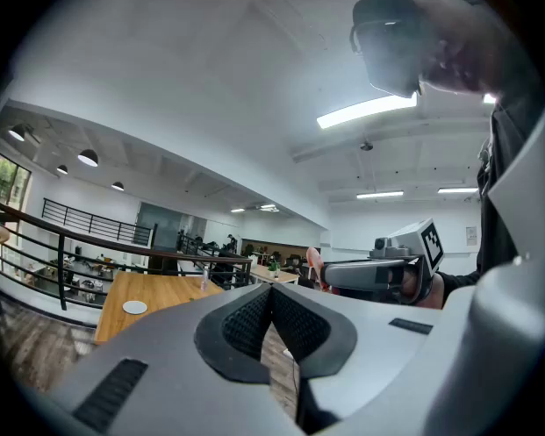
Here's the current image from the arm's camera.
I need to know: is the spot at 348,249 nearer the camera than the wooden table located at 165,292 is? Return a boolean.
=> false
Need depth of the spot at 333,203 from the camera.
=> About 418.2 centimetres from the camera.
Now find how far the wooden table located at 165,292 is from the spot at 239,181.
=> approx 152.7 centimetres
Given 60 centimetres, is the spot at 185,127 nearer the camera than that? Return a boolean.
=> false
